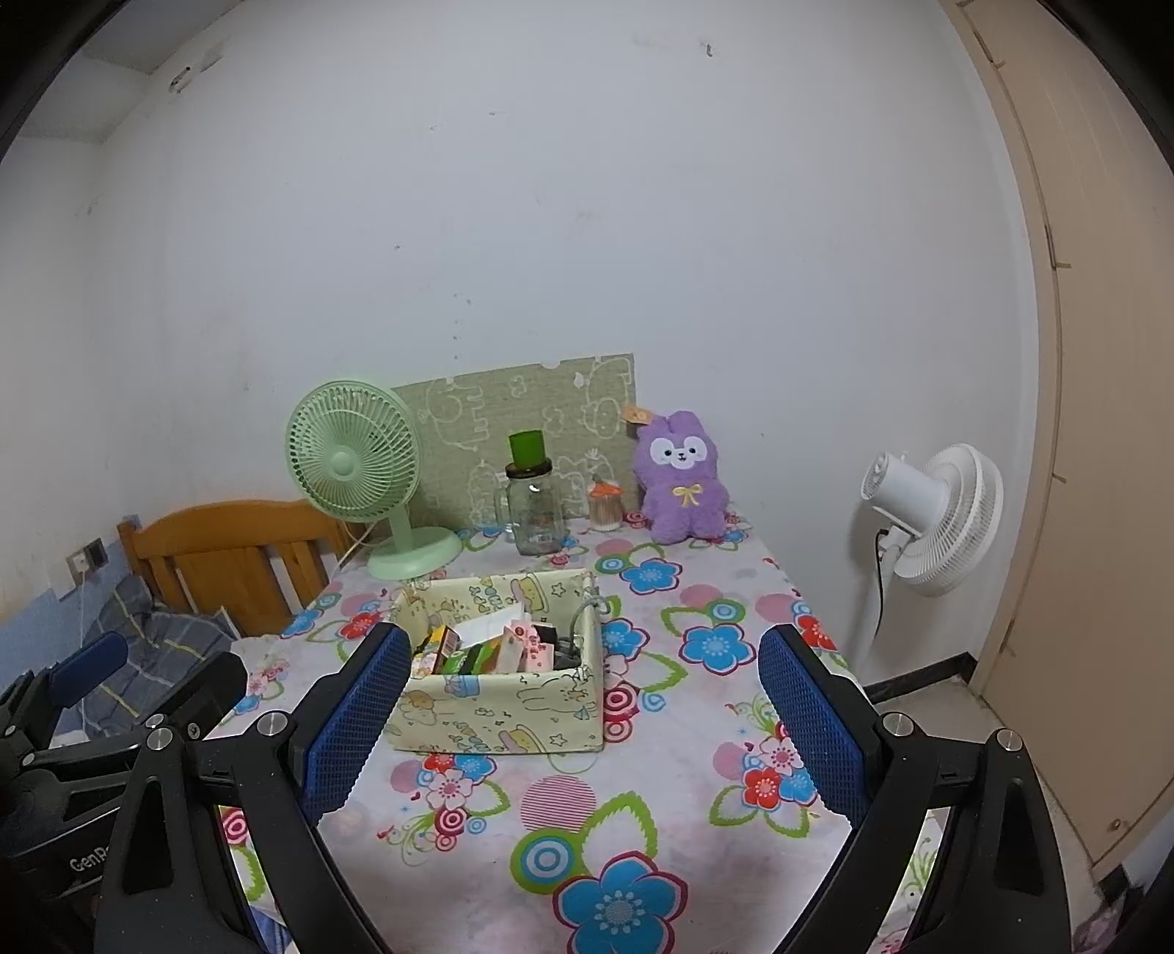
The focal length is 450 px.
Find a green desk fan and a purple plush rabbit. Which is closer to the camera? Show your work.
Green desk fan: at (356, 463), depth ≈ 55.9 cm
Purple plush rabbit: at (683, 478), depth ≈ 67.4 cm
Depths: 55.9 < 67.4
Closer to the camera: green desk fan
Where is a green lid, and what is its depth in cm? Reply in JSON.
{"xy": [527, 449], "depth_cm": 65.6}
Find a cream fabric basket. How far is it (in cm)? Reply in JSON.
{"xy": [500, 723], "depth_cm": 32.0}
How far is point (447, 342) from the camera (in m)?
0.72
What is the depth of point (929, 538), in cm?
61.8
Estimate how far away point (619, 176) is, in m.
0.62
